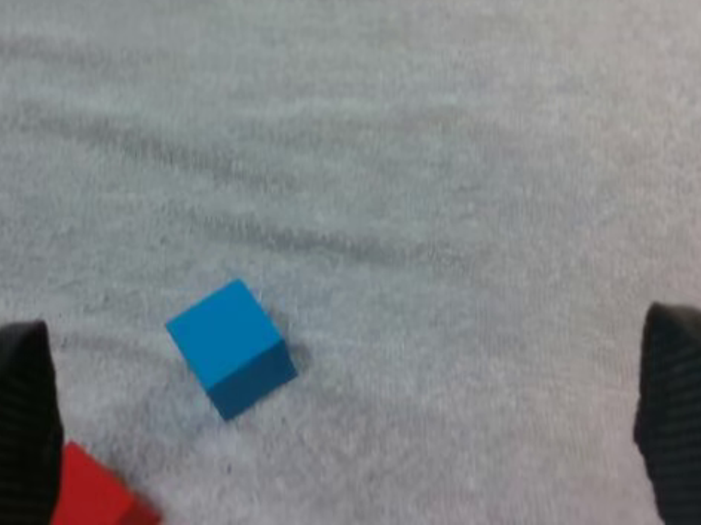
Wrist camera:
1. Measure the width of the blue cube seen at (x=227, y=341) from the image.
Probably around 3.7 cm.
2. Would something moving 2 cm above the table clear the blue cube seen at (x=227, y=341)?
No.
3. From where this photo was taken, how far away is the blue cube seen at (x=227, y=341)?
About 37.0 cm from the camera.
